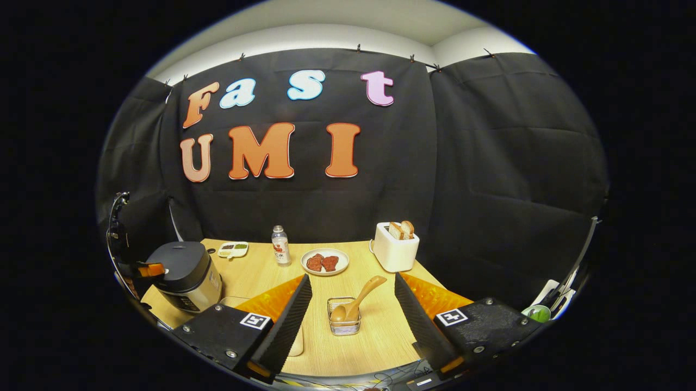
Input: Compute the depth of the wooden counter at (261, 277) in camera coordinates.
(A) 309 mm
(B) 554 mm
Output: (B) 554 mm
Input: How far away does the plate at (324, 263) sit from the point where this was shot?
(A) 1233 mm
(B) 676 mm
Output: (B) 676 mm
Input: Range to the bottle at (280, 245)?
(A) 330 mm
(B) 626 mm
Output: (B) 626 mm
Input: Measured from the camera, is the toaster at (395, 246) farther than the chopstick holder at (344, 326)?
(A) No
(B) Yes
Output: (B) Yes
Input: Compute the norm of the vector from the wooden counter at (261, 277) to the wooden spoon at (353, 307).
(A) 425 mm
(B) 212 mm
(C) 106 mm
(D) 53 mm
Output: (A) 425 mm
